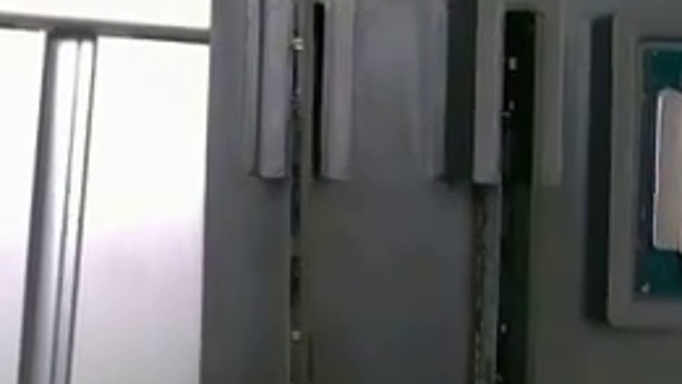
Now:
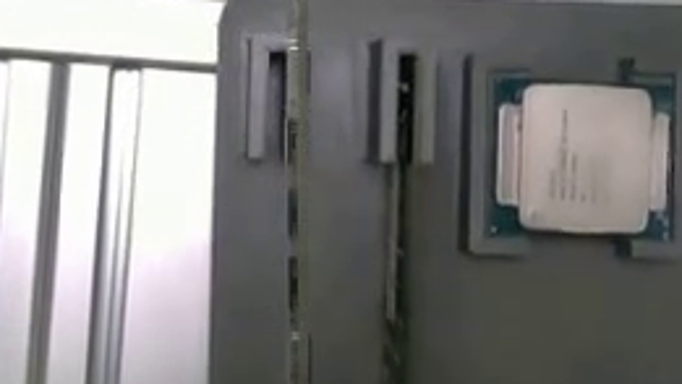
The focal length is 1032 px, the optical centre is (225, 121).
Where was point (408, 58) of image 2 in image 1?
[521, 17]
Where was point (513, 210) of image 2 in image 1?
[679, 258]
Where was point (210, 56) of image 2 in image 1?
[201, 17]
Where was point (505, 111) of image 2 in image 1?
[666, 101]
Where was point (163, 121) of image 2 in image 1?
[128, 117]
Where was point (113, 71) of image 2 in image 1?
[53, 40]
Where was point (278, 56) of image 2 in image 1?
[308, 10]
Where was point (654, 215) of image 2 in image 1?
out of view
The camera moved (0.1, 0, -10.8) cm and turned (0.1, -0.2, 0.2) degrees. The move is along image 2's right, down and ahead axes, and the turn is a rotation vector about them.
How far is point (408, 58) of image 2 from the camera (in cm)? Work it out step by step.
Match in image 1: (521, 17)
Lens distortion: small
Corrected for the turn = (521, 17) rotated by (-0.1, 0.2, -0.2) degrees = (524, 18)
Shift in x = 524 - 408 = 116 px
Pixels from centre = 524 - 225 = 299 px
Depth = (focal length · move right - pixels from centre · move ahead) / shift = (1032 · 0.1 - 299 · (-10.8)) / 116 = (103.2 - (-3229.2)) / 116 = 3332.4 / 116 = 28.7 cm
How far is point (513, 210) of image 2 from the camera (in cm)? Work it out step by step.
Match in image 1: (679, 258)
Lens distortion: small
Corrected for the turn = (679, 258) rotated by (-0.1, 0.2, -0.2) degrees = (684, 258)
Shift in x = 684 - 513 = 171 px
Pixels from centre = 684 - 225 = 459 px
Depth = (focal length · move right - pixels from centre · move ahead) / shift = (1032 · 0.1 - 459 · (-10.8)) / 171 = (103.2 - (-4957.2)) / 171 = 5060.4 / 171 = 29.6 cm
